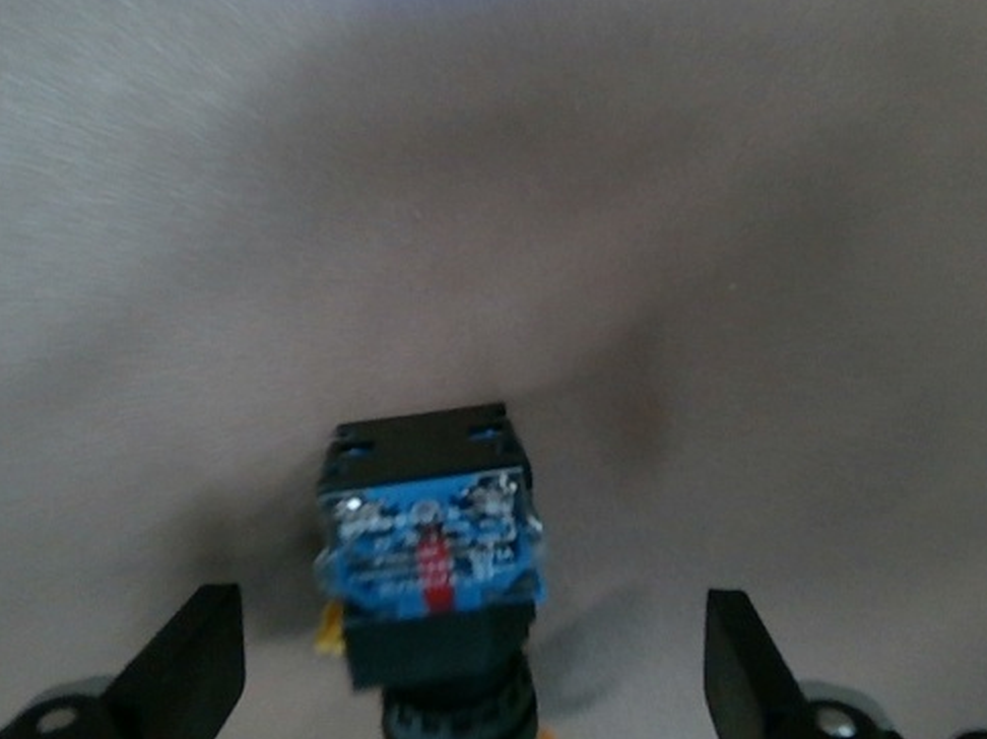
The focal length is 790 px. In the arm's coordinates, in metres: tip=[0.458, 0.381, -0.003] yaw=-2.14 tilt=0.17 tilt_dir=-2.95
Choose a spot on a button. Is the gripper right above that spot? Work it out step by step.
Button: pixel (435, 591)
Where the gripper would land: (483, 607)
Offset right in the picture ≈ -0.009 m
Offset up in the picture ≈ 0.024 m
Picture right, in the arm's axes = (cos(yaw), sin(yaw)) = (cos(-2.14), sin(-2.14)) = (-0.539, -0.842)
Picture up, in the arm's axes = (-sin(yaw), cos(yaw)) = (0.842, -0.539)
Move = offset right × picture right + offset up × picture up = -0.009 × (-0.539, -0.842) + 0.024 × (0.842, -0.539) = (0.025, -0.005) m
Target = tip + move = (0.458, 0.381) + (0.025, -0.005) = (0.483, 0.376) m
Distance to move = √(0.025² + (-0.005)²) = 0.025 m
Lined up (within 0.02 m)? 0.025 ≥ 0.02, so no
